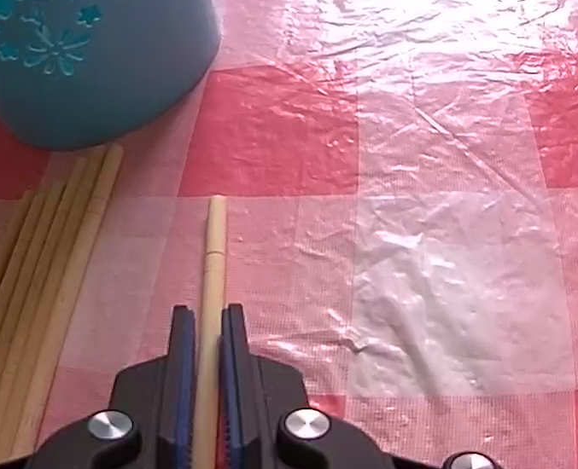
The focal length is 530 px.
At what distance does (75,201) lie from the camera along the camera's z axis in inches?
6.39

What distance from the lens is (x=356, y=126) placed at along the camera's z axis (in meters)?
0.159

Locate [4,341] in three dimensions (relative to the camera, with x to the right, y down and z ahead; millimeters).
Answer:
(-84, 34, 139)

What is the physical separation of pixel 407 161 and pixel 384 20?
0.067m

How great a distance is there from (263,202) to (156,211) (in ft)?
0.108

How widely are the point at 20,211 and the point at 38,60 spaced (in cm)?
5.6

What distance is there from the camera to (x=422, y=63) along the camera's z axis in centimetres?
16.8

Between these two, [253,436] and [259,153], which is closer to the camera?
[253,436]

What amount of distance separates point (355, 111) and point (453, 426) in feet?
0.325

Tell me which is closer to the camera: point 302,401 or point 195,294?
point 302,401

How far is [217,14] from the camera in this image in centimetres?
20.3

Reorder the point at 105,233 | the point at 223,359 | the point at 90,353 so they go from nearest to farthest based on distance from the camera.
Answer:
the point at 223,359
the point at 90,353
the point at 105,233

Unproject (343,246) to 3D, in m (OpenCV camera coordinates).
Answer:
(0.015, 0.003, 0.139)

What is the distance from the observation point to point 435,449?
0.107 m

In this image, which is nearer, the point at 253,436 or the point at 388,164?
the point at 253,436

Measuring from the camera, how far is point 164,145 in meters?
0.169

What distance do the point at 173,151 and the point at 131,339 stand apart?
0.213 feet

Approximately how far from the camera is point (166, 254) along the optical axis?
14.7 cm

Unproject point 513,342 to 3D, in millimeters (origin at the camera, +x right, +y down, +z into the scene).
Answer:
(54, 26, 116)

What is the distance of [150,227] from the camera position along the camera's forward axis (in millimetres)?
153

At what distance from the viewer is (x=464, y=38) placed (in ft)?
0.561

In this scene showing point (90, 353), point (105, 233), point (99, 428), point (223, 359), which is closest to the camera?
point (99, 428)

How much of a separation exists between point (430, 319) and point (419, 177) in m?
0.043
